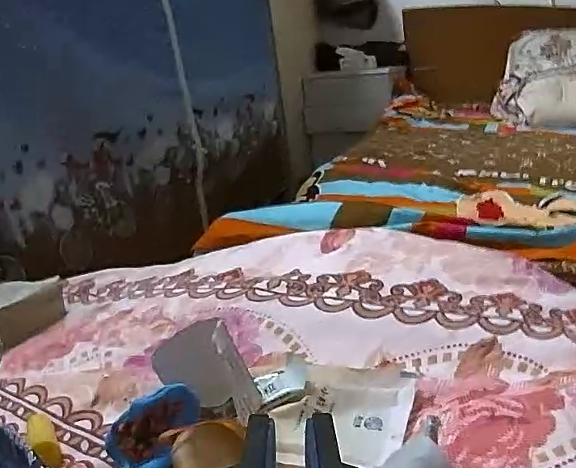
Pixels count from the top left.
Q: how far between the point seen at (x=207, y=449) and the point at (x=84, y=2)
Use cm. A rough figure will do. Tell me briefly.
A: 114 cm or so.
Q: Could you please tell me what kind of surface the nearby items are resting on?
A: They are resting on a pink and white floral cloth that looks like a bedspread.
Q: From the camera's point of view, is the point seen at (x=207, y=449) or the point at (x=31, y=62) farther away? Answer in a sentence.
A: It's the point at (x=31, y=62).
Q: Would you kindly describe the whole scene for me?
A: The photo shows a room with a floral cloth in the foreground, where several small items and papers are scattered. Behind it is a bed with a colourful patterned cover and a pillow, beside a pale cabinet. On the left is a large dark and blue panel with pictures of what look like cyclists.
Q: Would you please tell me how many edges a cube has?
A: 12 edges
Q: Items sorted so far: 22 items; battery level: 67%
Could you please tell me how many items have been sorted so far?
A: 22 items
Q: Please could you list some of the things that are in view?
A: Papers, a blue item, a yellow object, a bed, a pillow, a cabinet
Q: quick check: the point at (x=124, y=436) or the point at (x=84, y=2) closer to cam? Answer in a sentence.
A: The point at (x=124, y=436) is closest.
